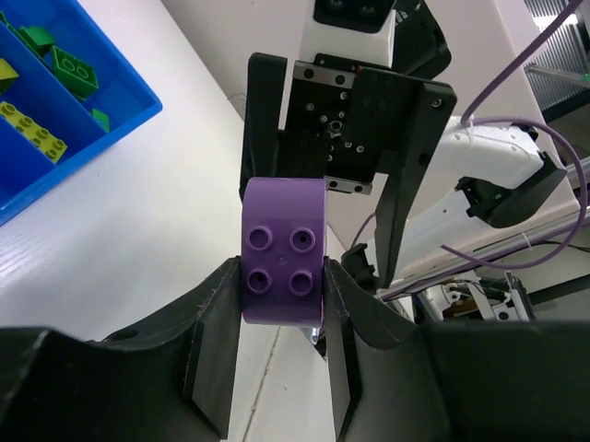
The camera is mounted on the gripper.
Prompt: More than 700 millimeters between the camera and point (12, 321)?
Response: No

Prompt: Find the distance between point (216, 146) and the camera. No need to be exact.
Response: 68 centimeters

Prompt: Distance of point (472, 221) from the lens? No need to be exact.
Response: 51 centimeters

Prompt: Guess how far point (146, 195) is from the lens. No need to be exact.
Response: 47 centimeters

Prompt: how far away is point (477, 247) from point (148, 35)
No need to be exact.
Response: 88 centimeters

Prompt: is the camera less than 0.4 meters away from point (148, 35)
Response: No

